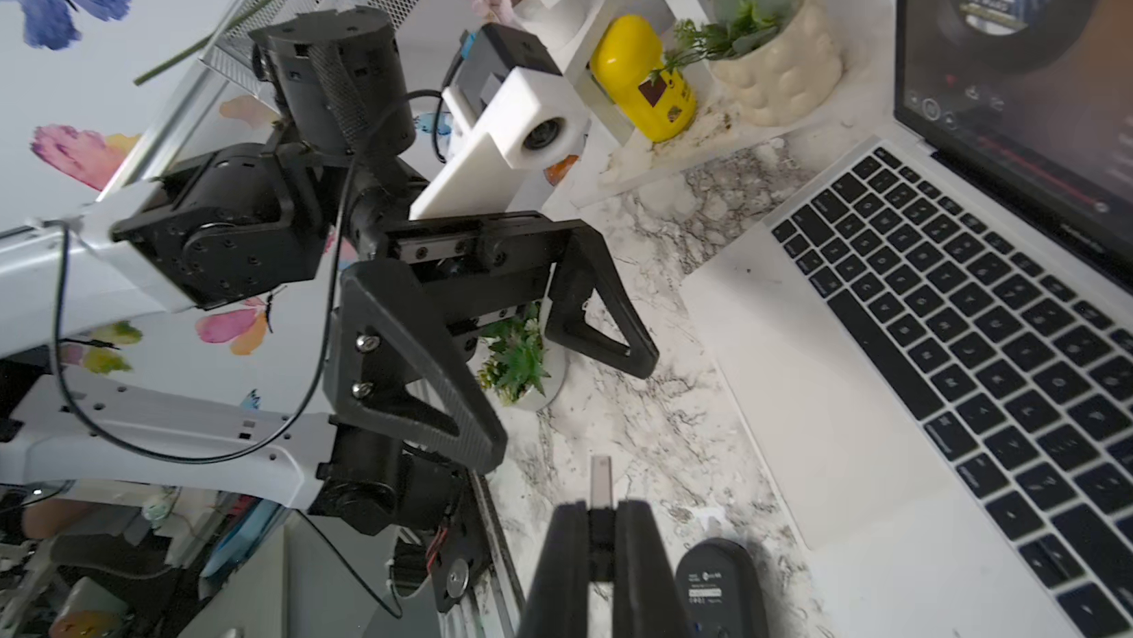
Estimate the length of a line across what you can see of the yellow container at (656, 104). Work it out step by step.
Real size: about 12.5 cm
Edges: (607, 29), (679, 132)
Size in the image = sqrt((679 - 607)^2 + (132 - 29)^2) = 126 px
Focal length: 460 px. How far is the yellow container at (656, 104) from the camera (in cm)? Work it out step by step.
Distance from the camera = focal length * real size / size in the image = 460 * 12.5 / 126 = 45.6 cm
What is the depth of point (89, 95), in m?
0.483
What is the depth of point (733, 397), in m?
0.344
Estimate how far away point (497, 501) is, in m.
0.465
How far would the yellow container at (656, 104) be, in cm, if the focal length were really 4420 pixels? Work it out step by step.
Distance from the camera = focal length * real size / size in the image = 4420 * 12.5 / 126 = 438.5 cm
